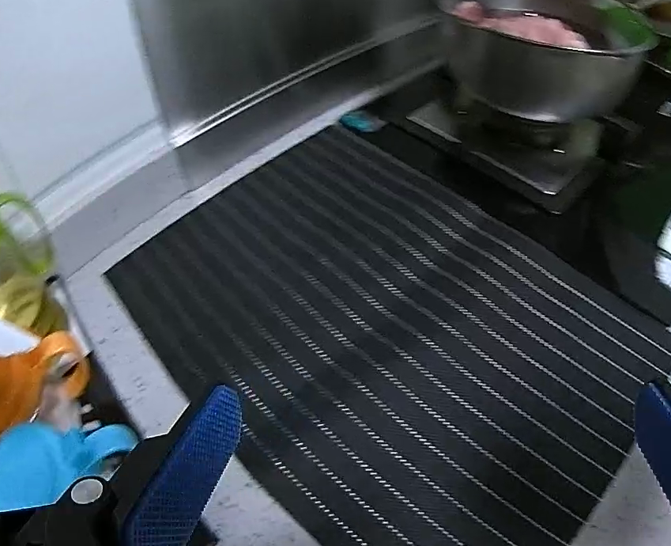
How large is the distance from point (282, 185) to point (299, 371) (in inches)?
8.24

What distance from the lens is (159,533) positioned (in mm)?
76

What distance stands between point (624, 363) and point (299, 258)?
285mm

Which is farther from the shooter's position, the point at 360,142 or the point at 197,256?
the point at 360,142

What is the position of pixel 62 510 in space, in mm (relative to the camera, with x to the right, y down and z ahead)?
(-49, 40, 66)

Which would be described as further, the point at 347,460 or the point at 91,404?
the point at 91,404

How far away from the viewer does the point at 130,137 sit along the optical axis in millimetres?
426

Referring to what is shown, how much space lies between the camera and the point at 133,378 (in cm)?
36.8

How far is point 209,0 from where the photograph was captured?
0.39 m

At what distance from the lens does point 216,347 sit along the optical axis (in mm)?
378

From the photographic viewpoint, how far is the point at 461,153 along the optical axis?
478 millimetres

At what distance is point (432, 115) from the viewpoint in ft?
1.72

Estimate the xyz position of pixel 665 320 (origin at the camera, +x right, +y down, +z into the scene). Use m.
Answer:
(0.273, 0.044, 0.339)

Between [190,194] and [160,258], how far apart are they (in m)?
0.09

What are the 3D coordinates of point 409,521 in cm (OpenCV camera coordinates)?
(4.1, 16.0, 28.2)

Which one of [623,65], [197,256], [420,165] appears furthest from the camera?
[420,165]

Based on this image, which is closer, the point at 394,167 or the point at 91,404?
the point at 91,404

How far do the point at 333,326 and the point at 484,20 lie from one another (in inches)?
13.84

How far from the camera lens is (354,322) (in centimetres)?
38.0

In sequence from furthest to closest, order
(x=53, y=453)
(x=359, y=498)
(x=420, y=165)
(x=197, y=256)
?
(x=420, y=165), (x=197, y=256), (x=359, y=498), (x=53, y=453)

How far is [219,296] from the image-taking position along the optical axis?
41.0 cm

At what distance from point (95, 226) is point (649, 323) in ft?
1.69

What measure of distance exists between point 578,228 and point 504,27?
21.1 centimetres
